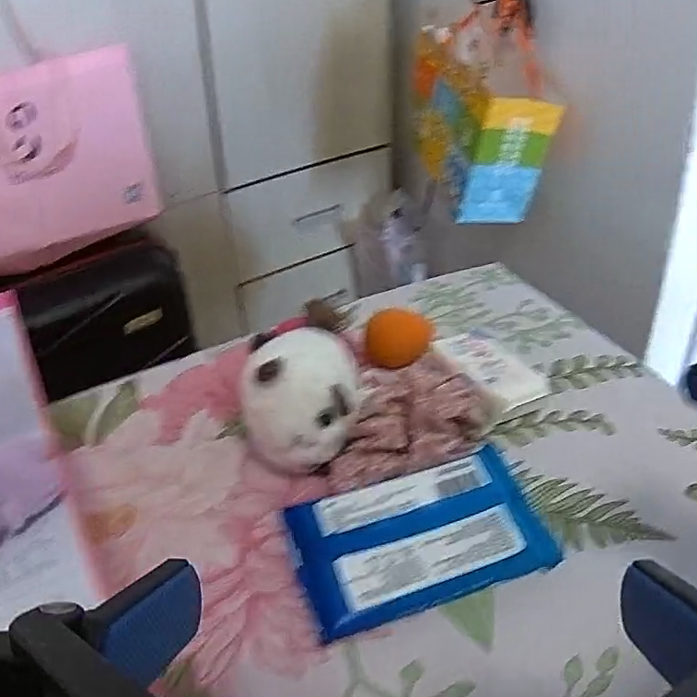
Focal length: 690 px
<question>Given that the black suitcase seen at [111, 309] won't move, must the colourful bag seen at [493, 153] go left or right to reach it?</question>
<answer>Left</answer>
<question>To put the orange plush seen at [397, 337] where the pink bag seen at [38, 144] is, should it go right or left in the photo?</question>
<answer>Left</answer>
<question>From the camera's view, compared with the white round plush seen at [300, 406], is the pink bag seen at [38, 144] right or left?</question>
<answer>Left</answer>
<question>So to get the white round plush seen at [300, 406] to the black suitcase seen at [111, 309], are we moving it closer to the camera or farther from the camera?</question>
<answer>Farther</answer>
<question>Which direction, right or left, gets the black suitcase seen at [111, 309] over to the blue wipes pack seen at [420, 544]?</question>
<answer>Right</answer>
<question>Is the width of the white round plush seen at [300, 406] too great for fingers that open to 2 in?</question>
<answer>Yes</answer>
